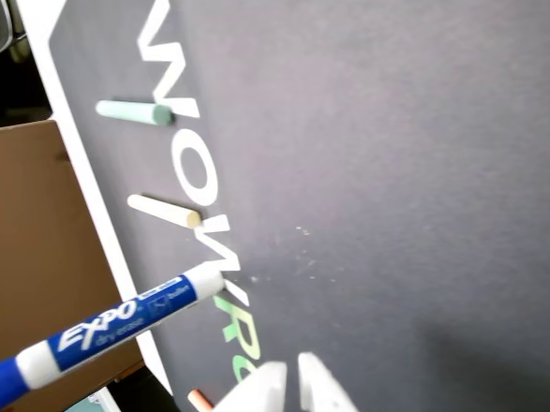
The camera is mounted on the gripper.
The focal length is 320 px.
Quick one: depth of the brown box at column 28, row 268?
43.5 cm
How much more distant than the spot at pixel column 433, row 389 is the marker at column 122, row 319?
5.2 cm
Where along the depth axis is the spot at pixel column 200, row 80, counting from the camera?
13.4 cm
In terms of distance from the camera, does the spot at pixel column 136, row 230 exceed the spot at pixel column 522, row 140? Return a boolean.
true
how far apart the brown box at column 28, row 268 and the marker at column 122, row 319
38.7 cm
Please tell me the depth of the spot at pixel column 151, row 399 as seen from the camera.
196.7 cm
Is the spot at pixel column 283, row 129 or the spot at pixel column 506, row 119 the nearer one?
the spot at pixel column 506, row 119
